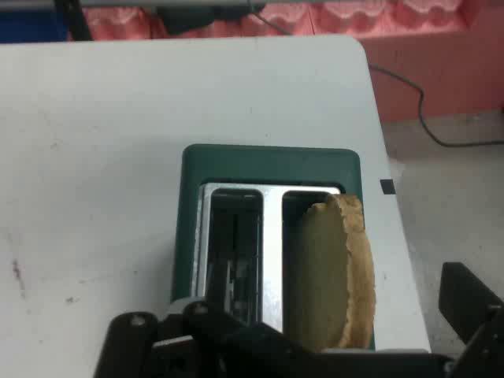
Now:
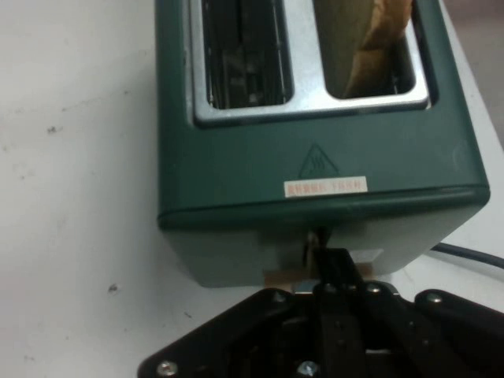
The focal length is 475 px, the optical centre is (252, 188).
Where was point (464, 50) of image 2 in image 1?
[439, 182]
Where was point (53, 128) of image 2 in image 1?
[72, 298]
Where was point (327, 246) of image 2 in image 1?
out of view
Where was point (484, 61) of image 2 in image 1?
[457, 195]
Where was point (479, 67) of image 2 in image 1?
[451, 200]
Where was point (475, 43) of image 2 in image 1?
[450, 178]
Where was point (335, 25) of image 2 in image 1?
[300, 310]
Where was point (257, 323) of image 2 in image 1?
out of view
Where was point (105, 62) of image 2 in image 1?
[121, 241]
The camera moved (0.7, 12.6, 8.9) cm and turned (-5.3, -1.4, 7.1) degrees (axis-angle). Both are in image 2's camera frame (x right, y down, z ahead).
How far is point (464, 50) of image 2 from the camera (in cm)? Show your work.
In image 1: (439, 182)
Lens distortion: small
Without the rotation = (439, 182) rotated by (5.3, 1.4, -7.1) degrees = (449, 113)
Disparity in y = 113 - 50 = 63 px
Pixels from centre = 113 - 188 = -75 px
Depth = (focal length * move down - pixels from centre * move ahead) / disparity = (475 * 12.6 - (-75) * 8.9) / 63 = (5985 - (-667.5)) / 63 = 6652.5 / 63 = 105.6 cm
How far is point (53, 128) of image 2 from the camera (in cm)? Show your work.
In image 1: (72, 298)
Lens distortion: small
Without the rotation = (72, 298) rotated by (5.3, 1.4, -7.1) degrees = (100, 272)
Disparity in y = 272 - 128 = 144 px
Pixels from centre = 272 - 188 = 84 px
Depth = (focal length * move down - pixels from centre * move ahead) / disparity = (475 * 12.6 - 84 * 8.9) / 144 = (5985 - 747.6) / 144 = 5237.4 / 144 = 36.4 cm
